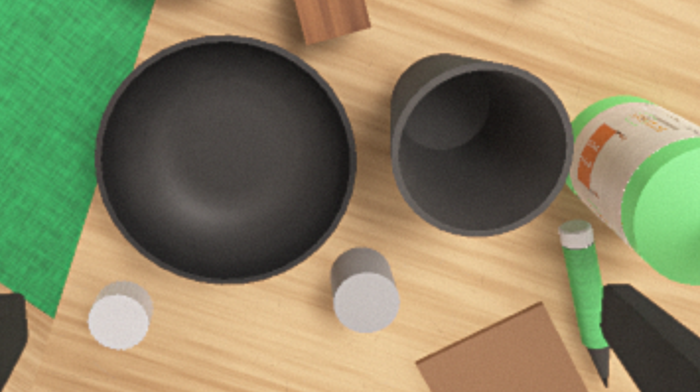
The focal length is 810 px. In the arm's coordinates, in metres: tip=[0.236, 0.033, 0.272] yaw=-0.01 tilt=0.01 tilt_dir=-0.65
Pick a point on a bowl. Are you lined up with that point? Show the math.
Bowl: at (225, 160)
Where the gripper would land: (292, 69)
Gap right in the image ≈ -0.034 m
Gap up in the image ≈ -0.048 m
Image right, in the arm's axes = (cos(yaw), sin(yaw)) = (cos(-0.01), sin(-0.01)) = (1.000, -0.010)
Image up, in the arm's axes = (-sin(yaw), cos(yaw)) = (0.010, 1.000)
Move = gap right · image right + gap up · image up = -0.034 · (1.000, -0.010) + (-0.048) · (0.010, 1.000) = (-0.034, -0.048) m
New position = tip + move = (0.236, 0.033) + (-0.034, -0.048) = (0.202, -0.015) m
Length of the move = √((-0.034)² + (-0.048)²) = 0.059 m
Lined up (within 0.02 m)? 0.059 ≥ 0.02, so no
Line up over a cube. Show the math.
Cube: at (330, 0)
Where the gripper would land: (292, 69)
Gap right in the image ≈ 0.018 m
Gap up in the image ≈ 0.033 m
Image right, in the arm's axes = (cos(yaw), sin(yaw)) = (cos(-0.01), sin(-0.01)) = (1.000, -0.010)
Image up, in the arm's axes = (-sin(yaw), cos(yaw)) = (0.010, 1.000)
Move = gap right · image right + gap up · image up = 0.018 · (1.000, -0.010) + 0.033 · (0.010, 1.000) = (0.018, 0.033) m
New position = tip + move = (0.236, 0.033) + (0.018, 0.033) = (0.254, 0.066) m
Length of the move = √(0.018² + 0.033²) = 0.038 m
Lined up before moving (within 0.02 m)? 0.038 ≥ 0.02, so no
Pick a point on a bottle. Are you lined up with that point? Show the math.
Bottle: at (685, 197)
Where the gripper would land: (292, 69)
Gap right in the image ≈ 0.148 m
Gap up in the image ≈ -0.036 m
Image right, in the arm's axes = (cos(yaw), sin(yaw)) = (cos(-0.01), sin(-0.01)) = (1.000, -0.010)
Image up, in the arm's axes = (-sin(yaw), cos(yaw)) = (0.010, 1.000)
Move = gap right · image right + gap up · image up = 0.148 · (1.000, -0.010) + (-0.036) · (0.010, 1.000) = (0.148, -0.037) m
New position = tip + move = (0.236, 0.033) + (0.148, -0.037) = (0.384, -0.004) m
Length of the move = √(0.148² + (-0.037)²) = 0.153 m
Lined up (within 0.02 m)? 0.153 ≥ 0.02, so no
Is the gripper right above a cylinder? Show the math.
Cylinder: at (363, 290)
Where the gripper would land: (292, 69)
Gap right in the image ≈ 0.034 m
Gap up in the image ≈ -0.108 m
Image right, in the arm's axes = (cos(yaw), sin(yaw)) = (cos(-0.01), sin(-0.01)) = (1.000, -0.010)
Image up, in the arm's axes = (-sin(yaw), cos(yaw)) = (0.010, 1.000)
Move = gap right · image right + gap up · image up = 0.034 · (1.000, -0.010) + (-0.108) · (0.010, 1.000) = (0.033, -0.108) m
New position = tip + move = (0.236, 0.033) + (0.033, -0.108) = (0.269, -0.075) m
Length of the move = √(0.033² + (-0.108)²) = 0.113 m
Lined up (within 0.02 m)? 0.113 ≥ 0.02, so no
